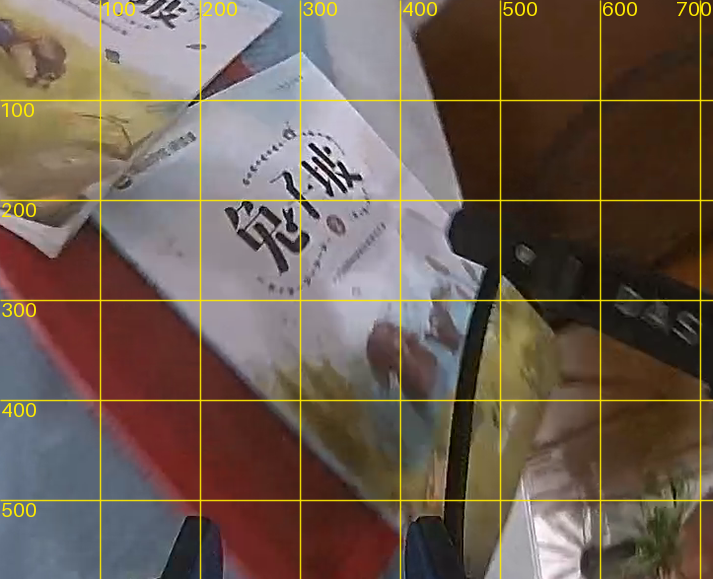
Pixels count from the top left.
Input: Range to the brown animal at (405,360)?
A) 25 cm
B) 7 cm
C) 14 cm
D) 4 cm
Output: A) 25 cm
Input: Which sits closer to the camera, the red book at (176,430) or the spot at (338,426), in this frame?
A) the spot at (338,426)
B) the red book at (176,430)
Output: B) the red book at (176,430)
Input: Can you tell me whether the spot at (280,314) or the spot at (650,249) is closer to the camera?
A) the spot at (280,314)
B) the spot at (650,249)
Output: A) the spot at (280,314)
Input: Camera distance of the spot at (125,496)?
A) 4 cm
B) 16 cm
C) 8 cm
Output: B) 16 cm
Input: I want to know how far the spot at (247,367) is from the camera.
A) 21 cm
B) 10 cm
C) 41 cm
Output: A) 21 cm
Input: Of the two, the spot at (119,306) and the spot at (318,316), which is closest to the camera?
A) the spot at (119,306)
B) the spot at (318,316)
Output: A) the spot at (119,306)
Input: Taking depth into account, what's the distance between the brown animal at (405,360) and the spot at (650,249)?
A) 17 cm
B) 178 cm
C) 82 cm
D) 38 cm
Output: A) 17 cm
